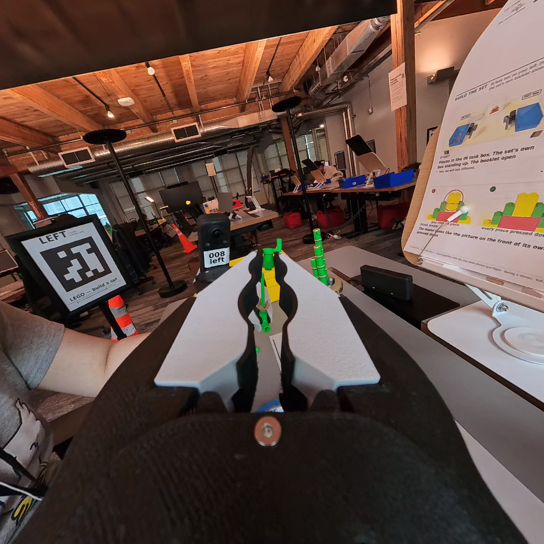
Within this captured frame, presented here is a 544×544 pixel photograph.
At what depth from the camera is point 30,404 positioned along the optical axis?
1.189 ft

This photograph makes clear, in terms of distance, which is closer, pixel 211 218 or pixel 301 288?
pixel 301 288

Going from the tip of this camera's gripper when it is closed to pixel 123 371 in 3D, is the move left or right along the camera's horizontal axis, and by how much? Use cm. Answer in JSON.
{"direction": "left", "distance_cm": 4.2}

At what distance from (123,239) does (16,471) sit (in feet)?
10.790

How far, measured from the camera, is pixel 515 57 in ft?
0.878

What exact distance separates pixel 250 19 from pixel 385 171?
1.991 meters

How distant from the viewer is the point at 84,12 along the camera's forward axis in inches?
75.47

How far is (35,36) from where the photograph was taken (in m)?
1.914

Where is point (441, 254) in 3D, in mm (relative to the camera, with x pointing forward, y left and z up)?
(338, -251, 26)

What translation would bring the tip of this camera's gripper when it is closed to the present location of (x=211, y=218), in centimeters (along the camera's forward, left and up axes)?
(15.8, 8.0, 6.0)

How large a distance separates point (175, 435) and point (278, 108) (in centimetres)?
372.5

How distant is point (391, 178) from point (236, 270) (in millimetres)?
2352

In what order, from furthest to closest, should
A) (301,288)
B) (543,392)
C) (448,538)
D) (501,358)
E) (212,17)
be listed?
(212,17), (501,358), (543,392), (301,288), (448,538)

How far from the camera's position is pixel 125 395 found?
61mm

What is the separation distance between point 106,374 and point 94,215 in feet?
2.212

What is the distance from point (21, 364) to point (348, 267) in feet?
2.521

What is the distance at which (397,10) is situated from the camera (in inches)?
101.17

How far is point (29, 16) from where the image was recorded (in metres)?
1.874

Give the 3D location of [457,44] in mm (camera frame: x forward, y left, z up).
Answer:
(4634, -3765, 4628)

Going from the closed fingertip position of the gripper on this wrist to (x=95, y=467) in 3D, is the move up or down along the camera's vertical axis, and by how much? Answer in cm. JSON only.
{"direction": "down", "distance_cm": 5.4}

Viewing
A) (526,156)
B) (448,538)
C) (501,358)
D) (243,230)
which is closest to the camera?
(448,538)

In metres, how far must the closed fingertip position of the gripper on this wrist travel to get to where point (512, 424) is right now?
0.343

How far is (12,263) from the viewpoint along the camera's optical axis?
11.745 feet

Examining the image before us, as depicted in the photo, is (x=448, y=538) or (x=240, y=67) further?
(x=240, y=67)

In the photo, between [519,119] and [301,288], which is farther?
[519,119]

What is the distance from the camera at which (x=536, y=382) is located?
0.286 meters

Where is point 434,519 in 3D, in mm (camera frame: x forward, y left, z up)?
(39, -28, -42)
